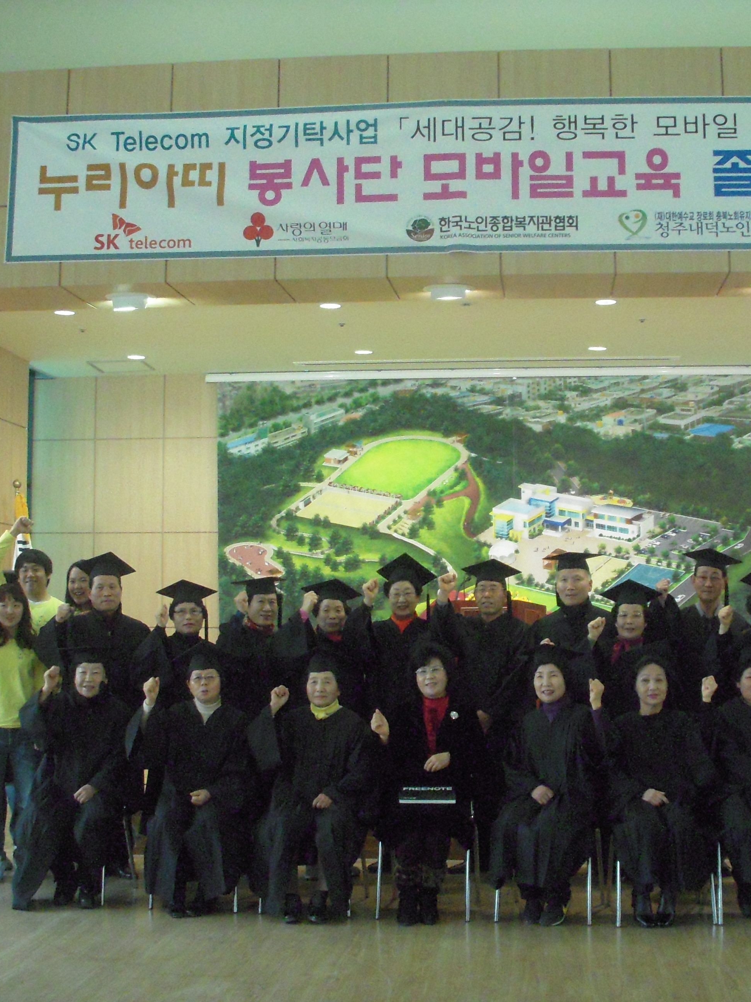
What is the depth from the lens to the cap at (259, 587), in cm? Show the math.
Opposite edges: (235, 583), (274, 576)
Physical size across the line of sight ≈ 21.2 cm
Size in pixels = √((274 − 235)² + (583 − 576)²) = 40 px
Focal length ≈ 1460 px
Distance from the camera = focal length × physical size / size in pixels = 1460 × 21.2 / 40 = 773.8 cm
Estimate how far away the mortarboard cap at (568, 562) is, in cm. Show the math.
Opposite edges: (544, 557), (593, 557)
Physical size across the line of sight ≈ 25.4 cm
Size in pixels = 593 − 544 = 49 px
Distance from the camera = focal length × physical size / size in pixels = 1460 × 25.4 / 49 = 756.8 cm
